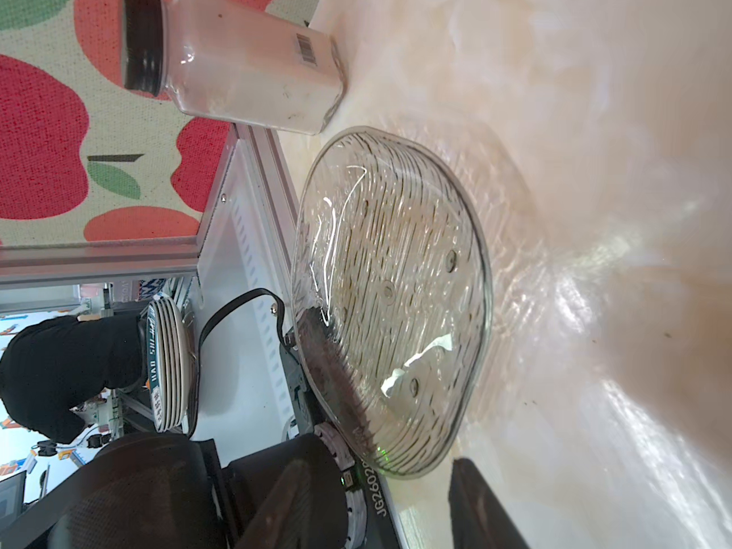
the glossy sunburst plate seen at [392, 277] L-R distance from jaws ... 1.0 centimetres to the right
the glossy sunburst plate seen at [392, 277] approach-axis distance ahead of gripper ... 11.0 centimetres
